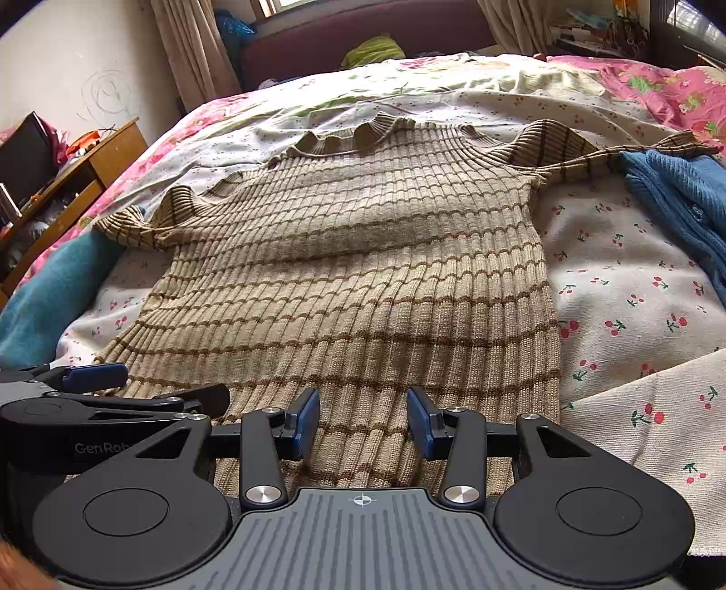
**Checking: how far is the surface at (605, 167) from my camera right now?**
About 25.5 centimeters

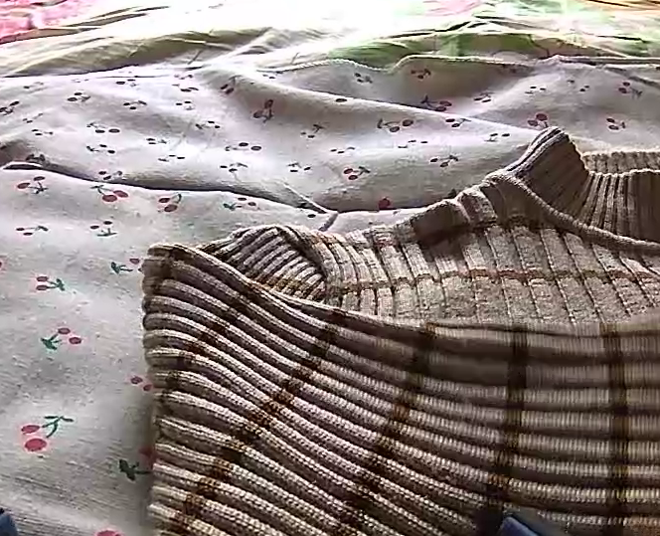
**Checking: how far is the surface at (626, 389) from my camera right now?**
About 17.2 centimeters

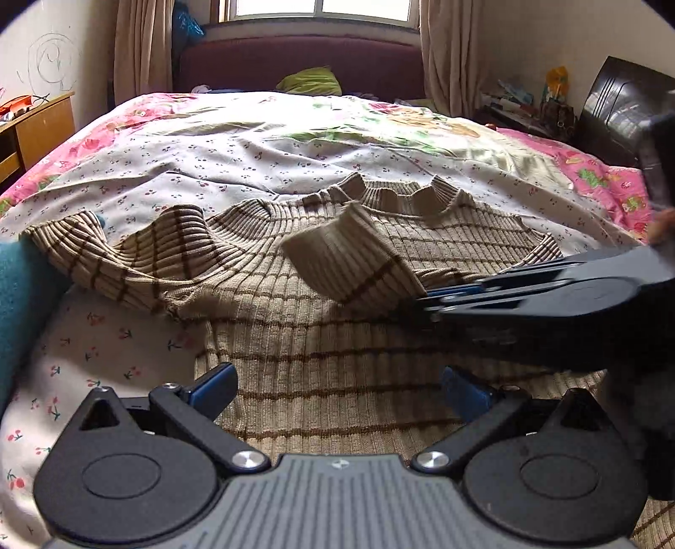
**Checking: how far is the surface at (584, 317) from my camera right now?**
About 7.1 centimeters

